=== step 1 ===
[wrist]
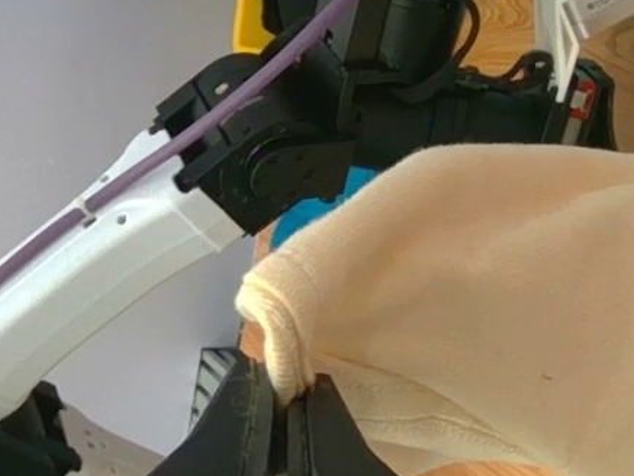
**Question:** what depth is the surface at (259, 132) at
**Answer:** ~45.8 centimeters

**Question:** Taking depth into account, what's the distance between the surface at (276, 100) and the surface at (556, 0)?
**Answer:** ~15.4 centimeters

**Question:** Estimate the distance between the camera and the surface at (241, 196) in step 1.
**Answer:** ~47.5 centimeters

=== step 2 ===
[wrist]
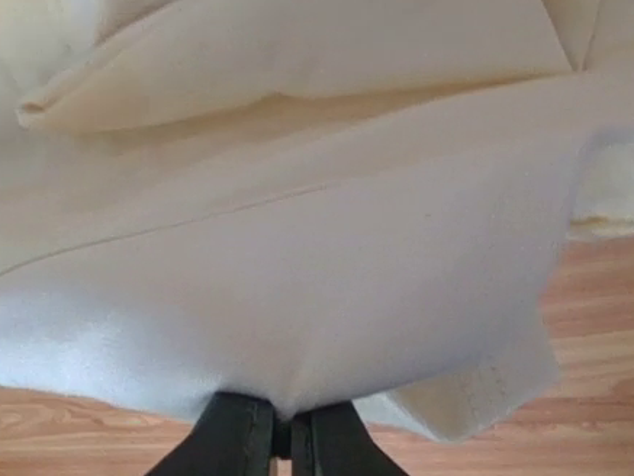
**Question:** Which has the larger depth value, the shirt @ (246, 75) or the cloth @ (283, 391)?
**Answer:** the shirt

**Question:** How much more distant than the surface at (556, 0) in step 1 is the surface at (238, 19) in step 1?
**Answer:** ~41.2 centimeters

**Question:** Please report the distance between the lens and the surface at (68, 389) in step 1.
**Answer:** ~101.5 centimeters

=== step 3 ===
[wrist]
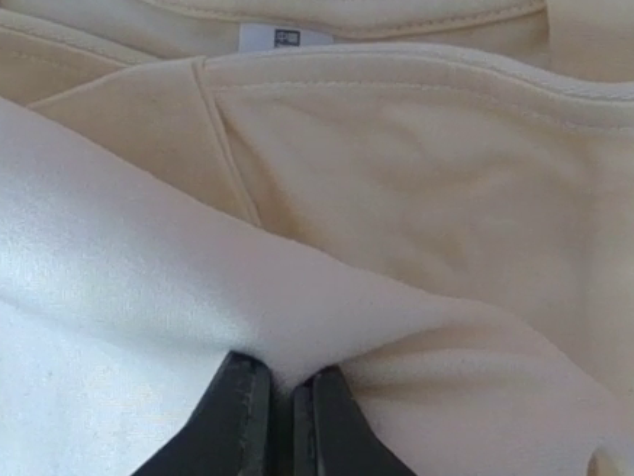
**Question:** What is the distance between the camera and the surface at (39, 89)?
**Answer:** ~22.8 centimeters

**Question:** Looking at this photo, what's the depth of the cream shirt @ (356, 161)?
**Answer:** ~21.1 centimeters

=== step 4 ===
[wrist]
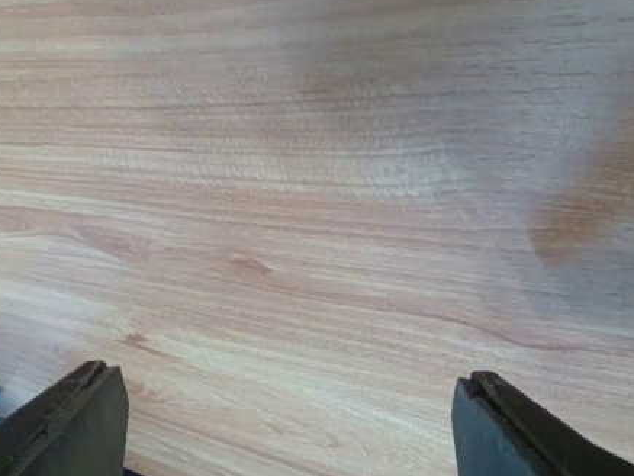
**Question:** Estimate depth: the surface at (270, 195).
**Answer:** ~16.4 centimeters

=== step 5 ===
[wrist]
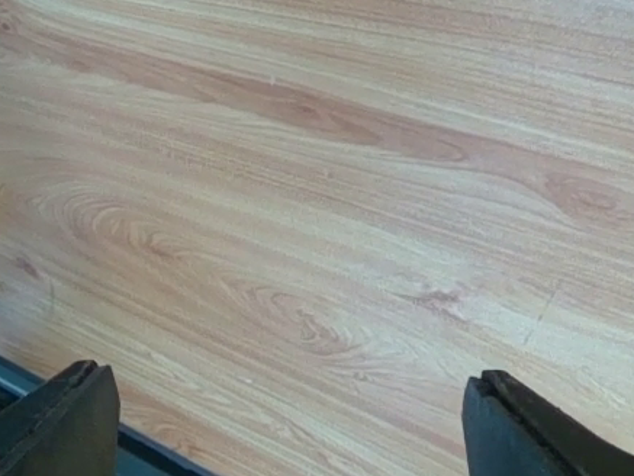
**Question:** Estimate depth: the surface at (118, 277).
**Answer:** ~43.0 centimeters

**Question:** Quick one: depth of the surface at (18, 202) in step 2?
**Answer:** ~37.6 centimeters

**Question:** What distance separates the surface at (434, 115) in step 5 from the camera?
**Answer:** ~25.4 centimeters

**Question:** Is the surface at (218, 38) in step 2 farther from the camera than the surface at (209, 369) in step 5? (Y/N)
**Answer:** N

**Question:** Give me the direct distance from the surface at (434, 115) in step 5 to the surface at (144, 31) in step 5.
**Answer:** ~10.7 centimeters

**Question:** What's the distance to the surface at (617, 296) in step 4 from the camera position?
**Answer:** ~13.8 centimeters

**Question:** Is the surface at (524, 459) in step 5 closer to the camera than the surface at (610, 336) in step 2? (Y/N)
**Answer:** Y

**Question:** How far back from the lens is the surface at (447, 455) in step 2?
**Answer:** ~42.5 centimeters

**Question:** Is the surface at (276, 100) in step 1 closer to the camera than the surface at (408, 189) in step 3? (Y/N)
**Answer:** N

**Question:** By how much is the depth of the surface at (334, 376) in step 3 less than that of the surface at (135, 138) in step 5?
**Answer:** 21.4 centimeters

